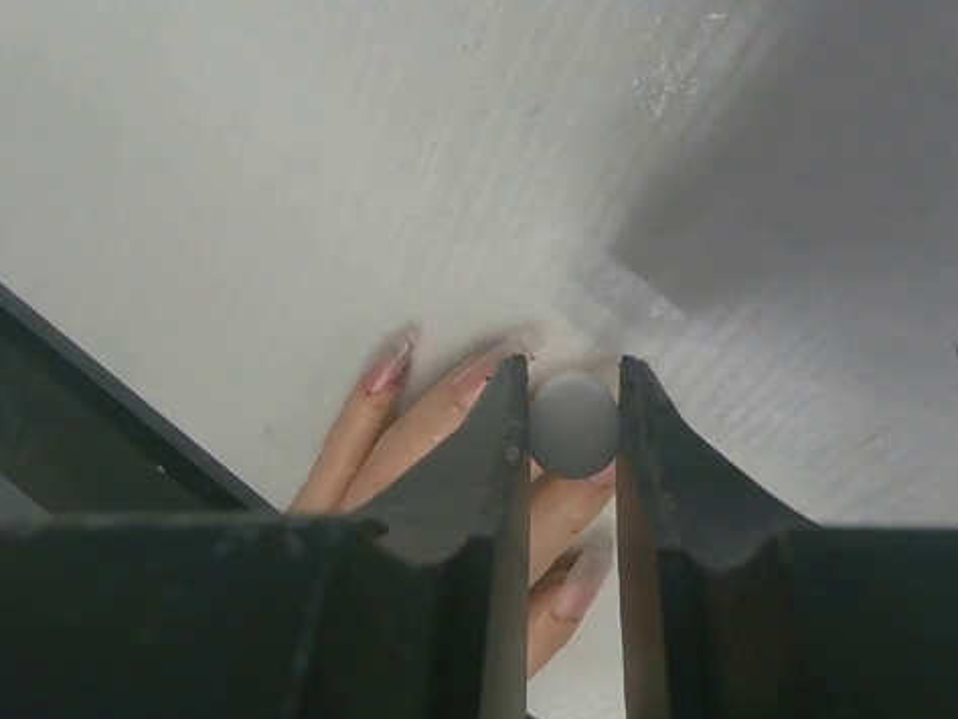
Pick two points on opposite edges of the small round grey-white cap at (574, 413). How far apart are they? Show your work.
True size ~ 1.8 cm
Opposite edges: (574, 369), (574, 478)
Size in the image = 478 - 369 = 109 px
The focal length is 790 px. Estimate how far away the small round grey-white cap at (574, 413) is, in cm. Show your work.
Depth = focal length * true size / size in the image = 790 * 1.8 / 109 = 13.0 cm
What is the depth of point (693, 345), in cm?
15.8
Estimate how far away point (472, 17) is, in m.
0.141
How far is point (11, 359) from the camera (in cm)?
32.3
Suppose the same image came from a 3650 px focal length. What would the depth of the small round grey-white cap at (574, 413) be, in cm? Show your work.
Depth = focal length * true size / size in the image = 3650 * 1.8 / 109 = 60.3 cm
